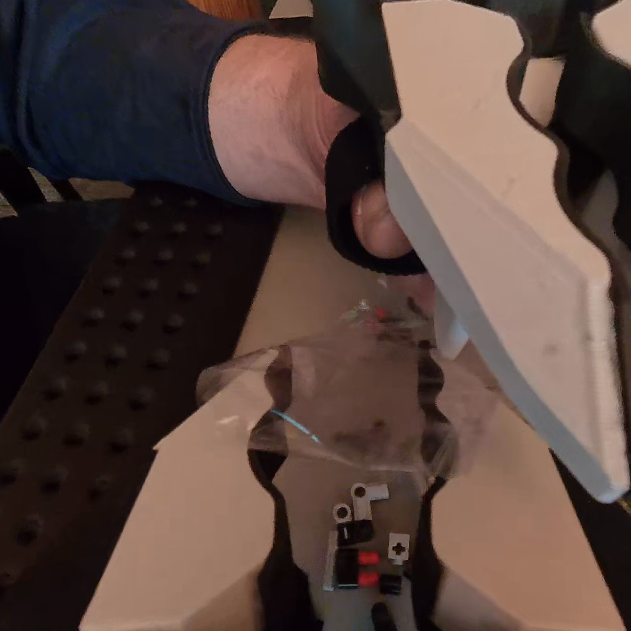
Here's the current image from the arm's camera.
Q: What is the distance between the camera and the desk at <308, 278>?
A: about 11.1 in
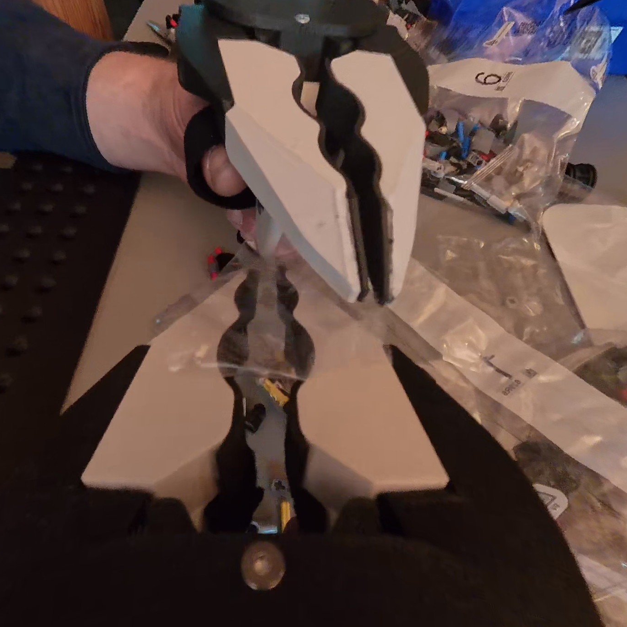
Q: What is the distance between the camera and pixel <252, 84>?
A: about 4.3 in
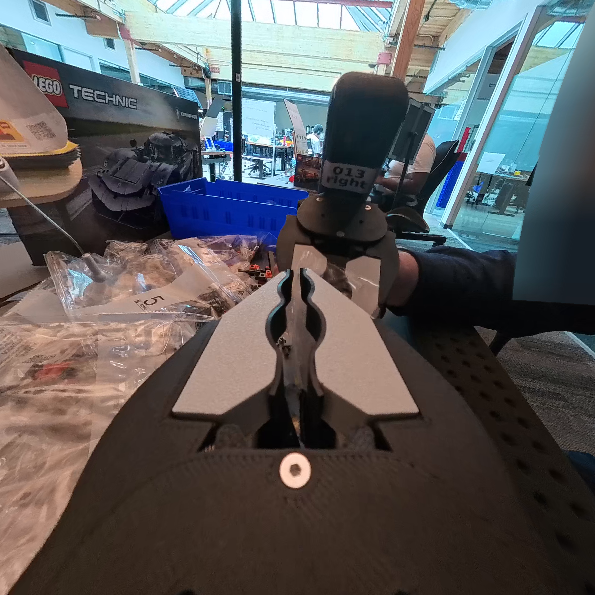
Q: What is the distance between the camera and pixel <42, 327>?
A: about 9.6 in
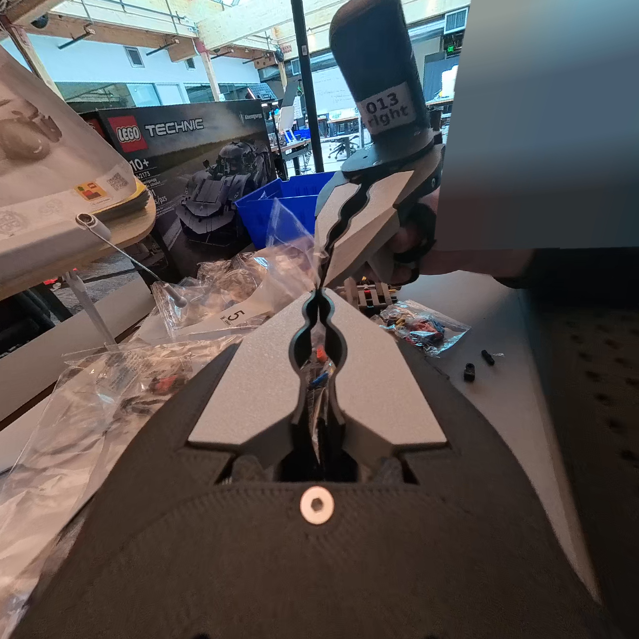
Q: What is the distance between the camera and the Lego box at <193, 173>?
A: about 18.5 in
